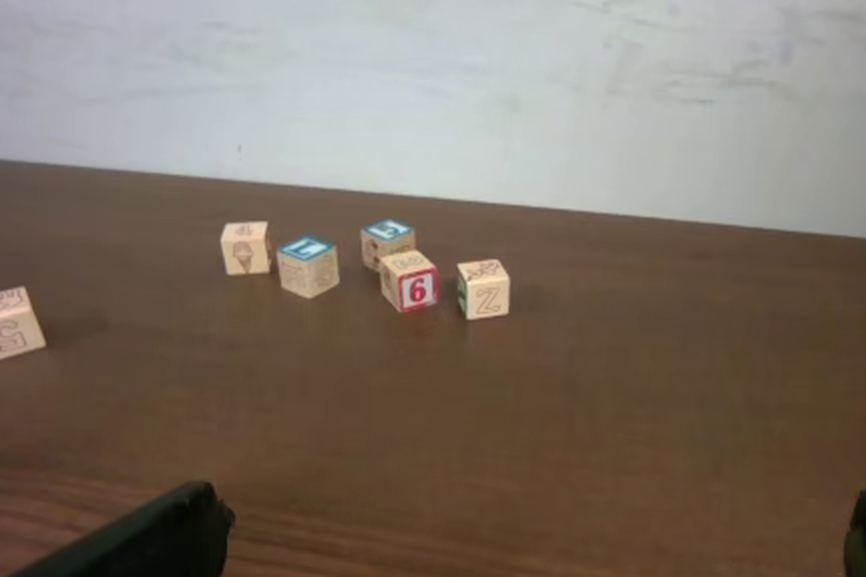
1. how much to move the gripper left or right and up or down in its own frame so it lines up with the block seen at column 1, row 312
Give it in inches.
12.3 in left and 4.1 in down
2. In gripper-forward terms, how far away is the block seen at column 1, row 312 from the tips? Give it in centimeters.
26.2 cm
